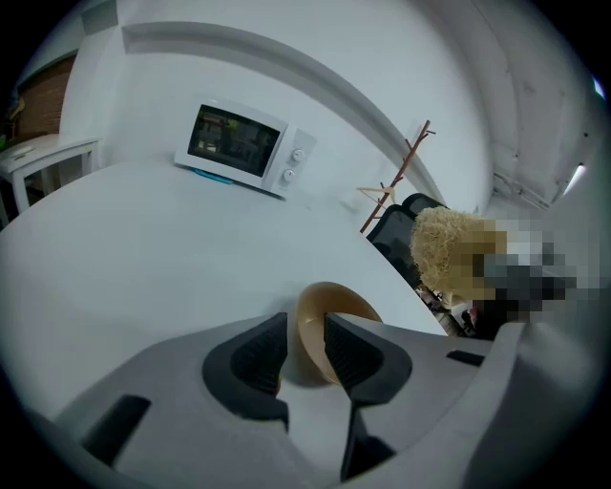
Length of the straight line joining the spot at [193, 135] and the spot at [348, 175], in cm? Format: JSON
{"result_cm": 101.0}
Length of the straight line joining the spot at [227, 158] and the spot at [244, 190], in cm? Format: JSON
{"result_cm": 12.2}
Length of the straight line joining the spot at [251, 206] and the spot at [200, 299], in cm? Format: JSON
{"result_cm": 28.8}
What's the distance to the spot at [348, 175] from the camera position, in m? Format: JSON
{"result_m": 1.029}
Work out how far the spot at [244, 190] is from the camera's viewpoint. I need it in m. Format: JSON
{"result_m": 0.441}
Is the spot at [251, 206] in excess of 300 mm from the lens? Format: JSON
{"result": true}
